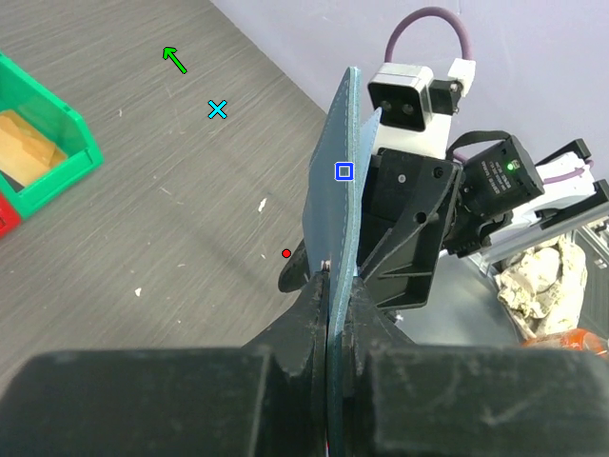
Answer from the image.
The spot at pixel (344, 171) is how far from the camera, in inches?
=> 4.1
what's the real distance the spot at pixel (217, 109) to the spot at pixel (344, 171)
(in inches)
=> 25.9
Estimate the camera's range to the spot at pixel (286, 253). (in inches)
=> 26.2
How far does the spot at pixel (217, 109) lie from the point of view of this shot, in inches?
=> 28.2
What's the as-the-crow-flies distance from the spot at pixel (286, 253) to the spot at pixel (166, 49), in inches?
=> 15.8
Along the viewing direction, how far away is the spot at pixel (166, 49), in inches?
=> 28.2
